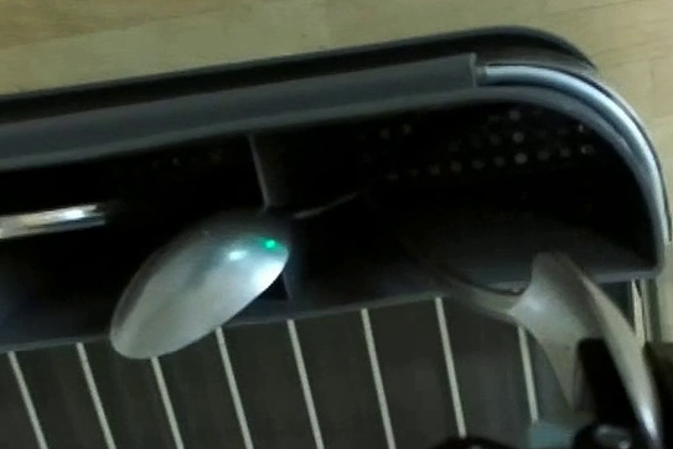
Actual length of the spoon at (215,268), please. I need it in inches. 2.2 inches
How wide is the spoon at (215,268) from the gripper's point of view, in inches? 1.0 inches
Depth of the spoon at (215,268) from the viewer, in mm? 234 millimeters
